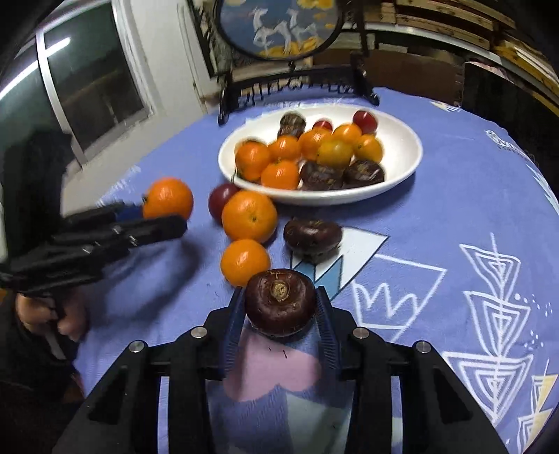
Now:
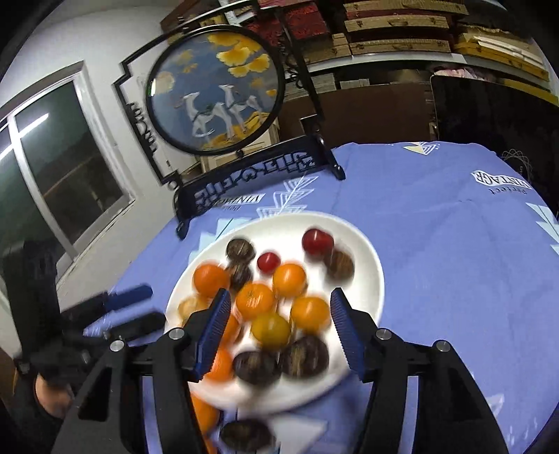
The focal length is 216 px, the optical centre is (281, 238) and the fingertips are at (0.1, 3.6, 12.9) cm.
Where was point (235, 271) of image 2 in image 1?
[292, 128]
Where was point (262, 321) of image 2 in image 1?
[328, 144]
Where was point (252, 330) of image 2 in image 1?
[318, 153]
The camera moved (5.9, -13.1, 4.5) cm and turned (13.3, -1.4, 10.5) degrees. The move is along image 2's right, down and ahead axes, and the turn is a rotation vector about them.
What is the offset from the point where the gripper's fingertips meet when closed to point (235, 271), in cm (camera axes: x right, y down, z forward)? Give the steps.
Same point in image 1: (292, 128)
Lens distortion: too large to triangulate
Depth by eye ≈ 26.7 cm
Right of the camera ≈ -5.8 cm
Down from the camera ≈ 4.3 cm
Offset = (right, down, depth) - fingertips = (-5.8, 4.3, 26.7) - (0.1, 3.6, 12.9) = (-5.9, 0.7, 13.8) cm
Between the fingers? no
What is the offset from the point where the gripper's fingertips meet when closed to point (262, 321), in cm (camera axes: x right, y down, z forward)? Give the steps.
Same point in image 1: (328, 144)
Lens distortion: too large to triangulate
Depth by eye ≈ 18.3 cm
Right of the camera ≈ -1.7 cm
Down from the camera ≈ 7.5 cm
Offset = (right, down, depth) - fingertips = (-1.7, 7.5, 18.3) - (0.1, 3.6, 12.9) = (-1.8, 3.9, 5.4) cm
Between the fingers? no
